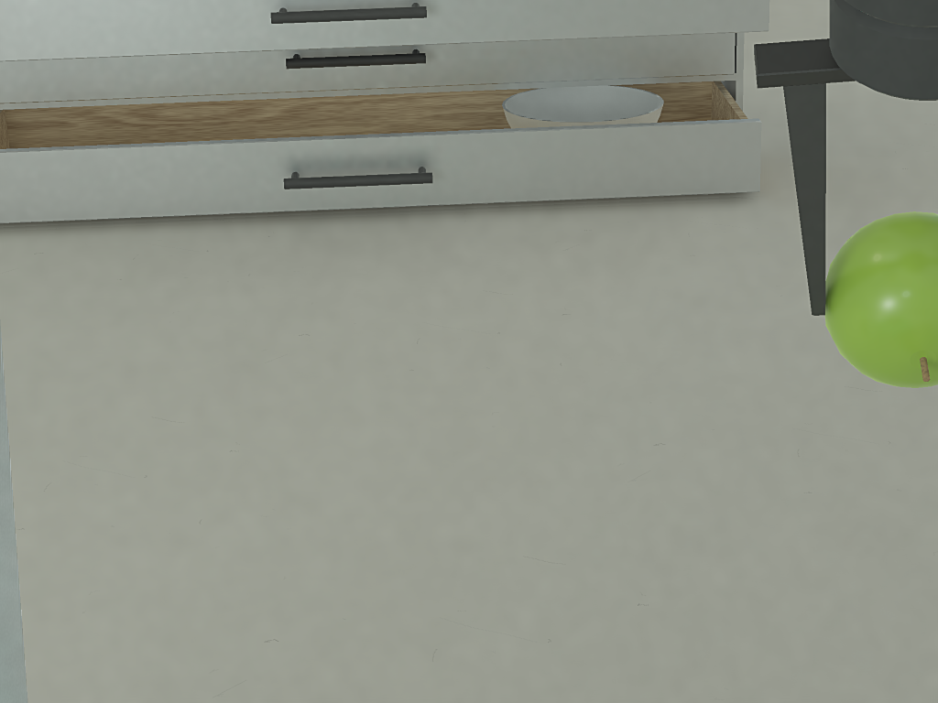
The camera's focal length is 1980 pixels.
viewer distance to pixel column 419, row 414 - 1.5 metres
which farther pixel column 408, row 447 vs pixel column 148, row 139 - pixel column 148, row 139
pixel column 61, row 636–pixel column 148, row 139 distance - 1.1 metres
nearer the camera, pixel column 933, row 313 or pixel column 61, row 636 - pixel column 933, row 313
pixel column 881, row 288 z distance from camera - 0.7 metres
